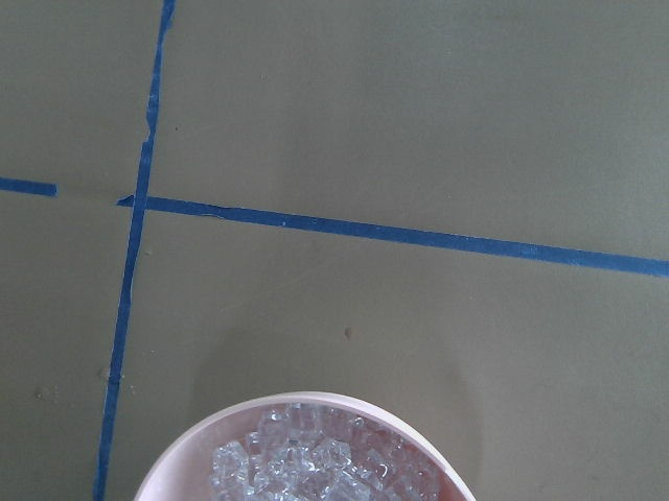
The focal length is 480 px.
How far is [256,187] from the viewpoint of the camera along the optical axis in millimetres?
351

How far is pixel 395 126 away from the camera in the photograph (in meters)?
0.34

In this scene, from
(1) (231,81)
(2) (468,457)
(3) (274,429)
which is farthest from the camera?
(1) (231,81)

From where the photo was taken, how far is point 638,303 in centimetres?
30.9

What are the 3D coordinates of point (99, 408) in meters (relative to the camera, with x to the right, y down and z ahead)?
(-0.180, 0.122, 0.368)

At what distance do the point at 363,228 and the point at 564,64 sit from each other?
0.563 feet

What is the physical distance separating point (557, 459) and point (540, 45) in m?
0.27

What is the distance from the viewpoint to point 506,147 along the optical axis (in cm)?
32.4

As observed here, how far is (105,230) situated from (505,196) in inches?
11.60

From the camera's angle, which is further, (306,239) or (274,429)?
(306,239)

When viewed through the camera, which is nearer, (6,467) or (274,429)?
(274,429)

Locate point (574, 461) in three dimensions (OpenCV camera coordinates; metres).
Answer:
(0.155, 0.138, 0.313)

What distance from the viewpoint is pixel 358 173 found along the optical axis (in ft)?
1.11

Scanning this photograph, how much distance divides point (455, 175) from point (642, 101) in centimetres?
12.6

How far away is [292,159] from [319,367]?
0.15m

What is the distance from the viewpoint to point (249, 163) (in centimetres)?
35.3

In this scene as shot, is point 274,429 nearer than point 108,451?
Yes

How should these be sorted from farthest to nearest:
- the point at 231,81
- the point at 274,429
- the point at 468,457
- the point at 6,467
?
1. the point at 6,467
2. the point at 231,81
3. the point at 468,457
4. the point at 274,429

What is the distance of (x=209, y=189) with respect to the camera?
1.172ft

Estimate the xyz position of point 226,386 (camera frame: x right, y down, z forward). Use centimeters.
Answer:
(-8.0, 10.1, 35.2)

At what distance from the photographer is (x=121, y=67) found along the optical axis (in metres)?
0.37

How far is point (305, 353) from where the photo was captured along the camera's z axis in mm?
343
